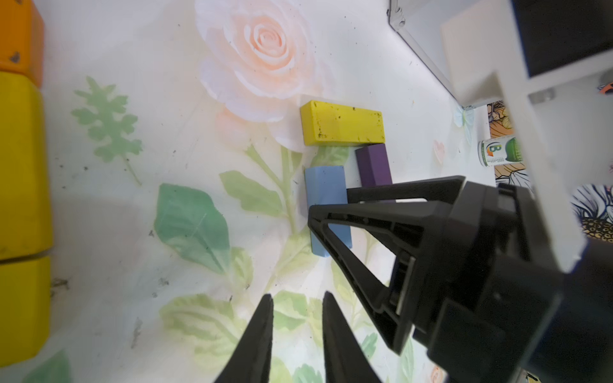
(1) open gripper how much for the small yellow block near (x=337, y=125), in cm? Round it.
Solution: Maybe 3 centimetres.
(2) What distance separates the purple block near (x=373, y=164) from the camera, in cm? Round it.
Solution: It's about 19 centimetres away.
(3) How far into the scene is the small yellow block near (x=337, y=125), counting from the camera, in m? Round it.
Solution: I'd estimate 0.17 metres.
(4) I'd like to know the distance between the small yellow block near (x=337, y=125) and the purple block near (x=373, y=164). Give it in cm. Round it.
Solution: approx 5 centimetres
